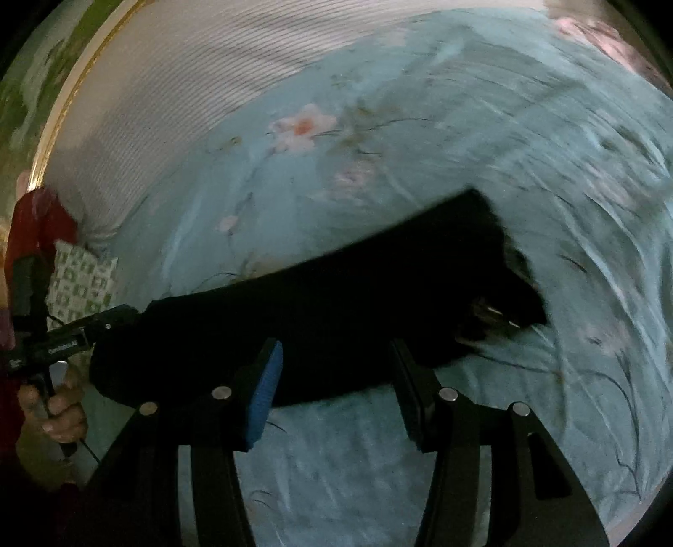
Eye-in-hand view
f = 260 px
Q: From the camera's point of view, which is nearer: the point at <346, 60> or the pale blue flowered bedsheet @ <421, 126>? Return JSON.
A: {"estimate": "pale blue flowered bedsheet @ <421, 126>"}
Q: What's the length of the vector from the pale blue flowered bedsheet @ <421, 126> to the point at <346, 60> in mm? Roughly is fine. Return JSON.
A: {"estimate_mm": 230}
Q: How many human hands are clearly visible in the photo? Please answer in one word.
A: One
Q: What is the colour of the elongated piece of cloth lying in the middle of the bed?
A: Black or very dark
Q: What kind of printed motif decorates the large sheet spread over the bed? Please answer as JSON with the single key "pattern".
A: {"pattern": "floral"}
Q: Camera distance of the point at <287, 187> in mm? Roughly is fine. Return JSON.
A: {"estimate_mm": 291}
